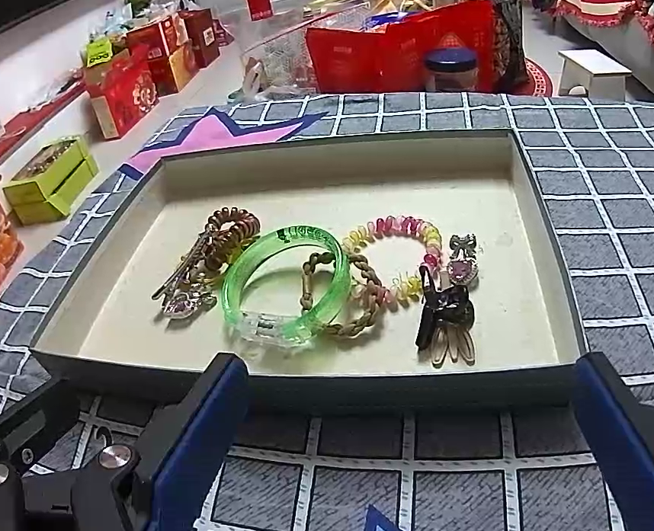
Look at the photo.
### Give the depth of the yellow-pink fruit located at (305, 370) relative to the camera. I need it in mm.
I can't tell, because I don't see any yellow-pink fruit.

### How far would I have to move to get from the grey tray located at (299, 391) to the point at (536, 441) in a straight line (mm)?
The distance is about 104 millimeters.

